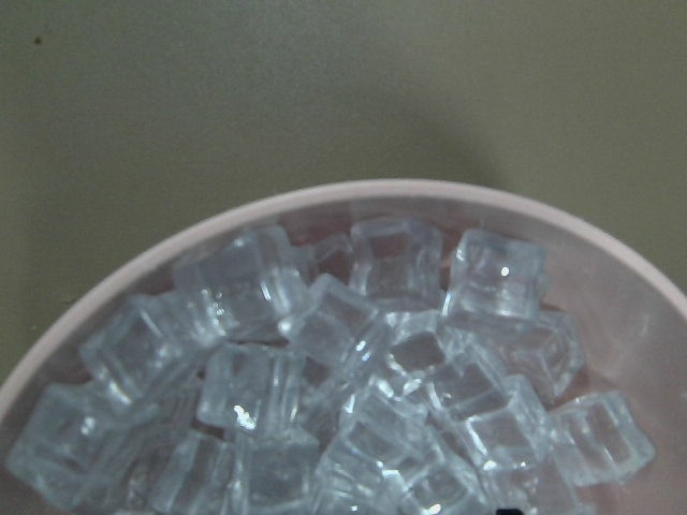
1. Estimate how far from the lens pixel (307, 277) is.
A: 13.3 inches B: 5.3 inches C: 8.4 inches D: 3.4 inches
B
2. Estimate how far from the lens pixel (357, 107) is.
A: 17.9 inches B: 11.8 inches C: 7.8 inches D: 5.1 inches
C
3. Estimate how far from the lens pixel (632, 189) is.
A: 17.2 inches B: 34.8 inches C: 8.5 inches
C
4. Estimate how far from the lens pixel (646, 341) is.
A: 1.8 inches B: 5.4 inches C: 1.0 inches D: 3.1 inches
B
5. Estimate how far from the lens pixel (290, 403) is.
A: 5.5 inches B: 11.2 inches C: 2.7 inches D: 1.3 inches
A
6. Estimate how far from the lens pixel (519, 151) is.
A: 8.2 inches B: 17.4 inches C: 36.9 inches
A
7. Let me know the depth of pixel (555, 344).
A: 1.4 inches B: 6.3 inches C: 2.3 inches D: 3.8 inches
B
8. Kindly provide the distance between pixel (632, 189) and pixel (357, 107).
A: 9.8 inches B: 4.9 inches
B
